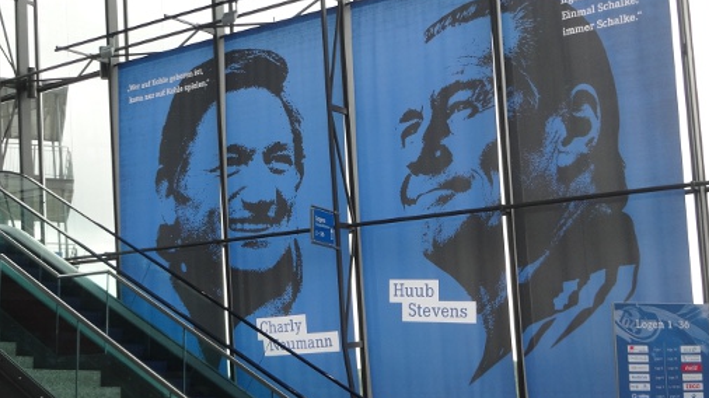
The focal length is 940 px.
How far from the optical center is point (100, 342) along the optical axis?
23.3 feet

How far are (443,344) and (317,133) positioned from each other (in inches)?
112

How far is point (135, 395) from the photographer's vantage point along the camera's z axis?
692cm

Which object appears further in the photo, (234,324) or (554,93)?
(234,324)

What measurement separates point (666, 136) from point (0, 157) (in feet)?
30.3

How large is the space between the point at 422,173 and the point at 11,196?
4.63 meters

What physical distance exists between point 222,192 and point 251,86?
1.33 meters

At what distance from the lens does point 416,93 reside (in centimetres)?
1003

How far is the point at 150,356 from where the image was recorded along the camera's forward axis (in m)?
8.36

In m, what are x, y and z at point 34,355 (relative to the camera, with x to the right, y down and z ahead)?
(-2.55, 1.24, 7.33)

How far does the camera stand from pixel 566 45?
9218mm

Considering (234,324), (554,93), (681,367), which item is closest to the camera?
(681,367)

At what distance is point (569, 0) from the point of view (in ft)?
30.3

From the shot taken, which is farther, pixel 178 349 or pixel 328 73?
pixel 328 73

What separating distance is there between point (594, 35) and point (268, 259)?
4.34 m

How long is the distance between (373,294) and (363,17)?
306cm

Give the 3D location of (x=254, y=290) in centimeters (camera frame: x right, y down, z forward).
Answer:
(-117, 107, 1091)

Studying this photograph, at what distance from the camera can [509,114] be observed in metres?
9.44

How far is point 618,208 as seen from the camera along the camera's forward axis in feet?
28.8

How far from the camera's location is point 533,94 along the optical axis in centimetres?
934

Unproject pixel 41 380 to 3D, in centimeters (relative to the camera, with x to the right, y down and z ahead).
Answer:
(-242, 140, 712)

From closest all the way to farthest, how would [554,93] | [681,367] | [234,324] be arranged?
[681,367], [554,93], [234,324]
